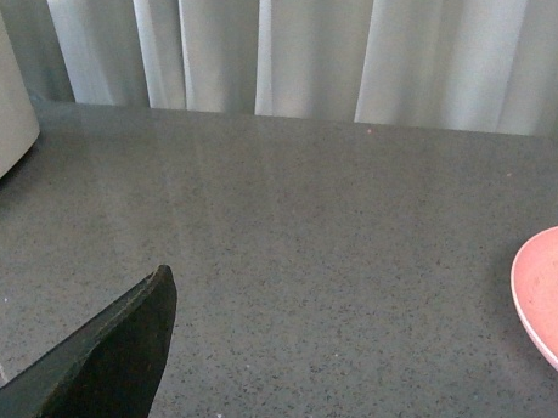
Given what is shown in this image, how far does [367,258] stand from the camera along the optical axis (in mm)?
470

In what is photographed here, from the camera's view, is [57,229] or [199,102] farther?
[199,102]

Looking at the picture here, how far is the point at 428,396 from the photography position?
0.34 m

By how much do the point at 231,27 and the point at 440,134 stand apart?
1.123ft

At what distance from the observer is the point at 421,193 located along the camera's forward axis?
560 millimetres

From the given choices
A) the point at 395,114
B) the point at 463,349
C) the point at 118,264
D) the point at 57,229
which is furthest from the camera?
the point at 395,114

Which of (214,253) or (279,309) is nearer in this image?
(279,309)

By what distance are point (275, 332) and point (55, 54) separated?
0.65 meters

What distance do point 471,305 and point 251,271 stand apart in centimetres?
20.0

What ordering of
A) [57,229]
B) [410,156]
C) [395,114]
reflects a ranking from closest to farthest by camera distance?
[57,229], [410,156], [395,114]

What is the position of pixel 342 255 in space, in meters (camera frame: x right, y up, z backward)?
(0.063, -0.046, -0.475)

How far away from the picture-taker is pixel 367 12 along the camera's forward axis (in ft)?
2.10

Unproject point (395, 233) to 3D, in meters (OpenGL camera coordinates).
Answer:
(0.122, -0.026, -0.498)

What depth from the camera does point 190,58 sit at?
0.72m

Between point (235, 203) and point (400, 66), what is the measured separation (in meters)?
0.31

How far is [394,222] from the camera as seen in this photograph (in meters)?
0.52

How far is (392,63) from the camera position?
25.88 inches

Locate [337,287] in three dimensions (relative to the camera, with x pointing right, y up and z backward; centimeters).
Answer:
(5.3, -7.0, -43.8)

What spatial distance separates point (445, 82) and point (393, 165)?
6.64 inches

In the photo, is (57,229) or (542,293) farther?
(57,229)

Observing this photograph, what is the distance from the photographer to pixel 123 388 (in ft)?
0.28

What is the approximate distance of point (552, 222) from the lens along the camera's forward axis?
49.9 cm

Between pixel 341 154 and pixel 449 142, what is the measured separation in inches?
6.26
